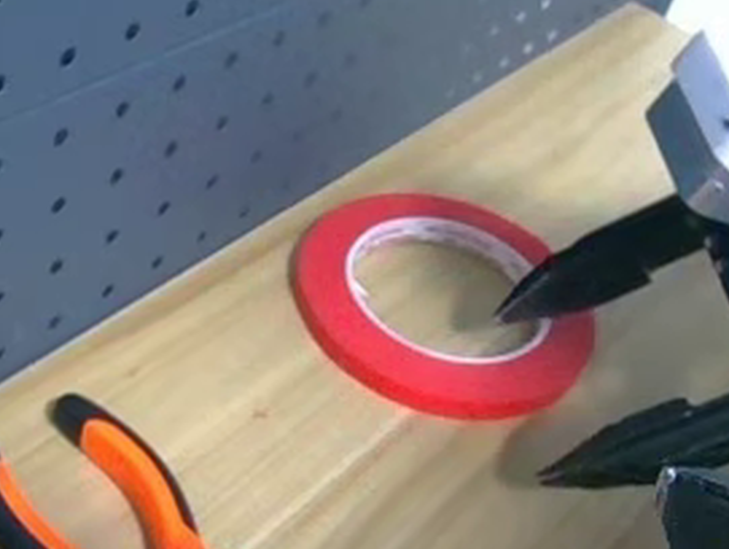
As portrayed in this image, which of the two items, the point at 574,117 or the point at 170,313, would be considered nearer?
the point at 170,313

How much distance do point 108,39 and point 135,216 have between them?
72mm

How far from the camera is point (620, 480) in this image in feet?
1.10

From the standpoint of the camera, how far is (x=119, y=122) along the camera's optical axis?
0.32 metres

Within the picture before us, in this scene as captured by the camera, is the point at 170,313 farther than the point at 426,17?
No

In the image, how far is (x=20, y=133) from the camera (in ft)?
0.93

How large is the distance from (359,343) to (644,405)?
0.355 feet

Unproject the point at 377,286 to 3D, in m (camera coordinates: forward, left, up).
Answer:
(0.410, -0.004, -0.005)

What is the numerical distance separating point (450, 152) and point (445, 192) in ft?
0.10

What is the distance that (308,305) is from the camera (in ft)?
1.27

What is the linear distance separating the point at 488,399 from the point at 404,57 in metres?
0.15

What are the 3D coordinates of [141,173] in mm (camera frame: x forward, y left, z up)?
(340, 72, 33)

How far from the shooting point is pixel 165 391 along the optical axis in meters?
0.35

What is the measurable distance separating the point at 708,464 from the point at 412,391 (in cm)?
9.6

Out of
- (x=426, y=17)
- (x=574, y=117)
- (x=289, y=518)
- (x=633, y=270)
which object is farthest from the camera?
(x=574, y=117)

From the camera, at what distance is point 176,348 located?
36.2cm

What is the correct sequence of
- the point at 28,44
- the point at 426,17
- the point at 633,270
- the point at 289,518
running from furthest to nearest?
the point at 426,17
the point at 633,270
the point at 289,518
the point at 28,44

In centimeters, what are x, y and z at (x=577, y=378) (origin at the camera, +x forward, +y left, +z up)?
(40.0, -7.6, -3.9)

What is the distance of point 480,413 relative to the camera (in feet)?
1.22

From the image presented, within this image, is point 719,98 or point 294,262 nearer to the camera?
point 719,98

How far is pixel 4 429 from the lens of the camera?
0.32 m

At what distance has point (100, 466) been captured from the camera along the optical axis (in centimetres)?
31.5

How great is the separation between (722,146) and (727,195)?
0.01 meters
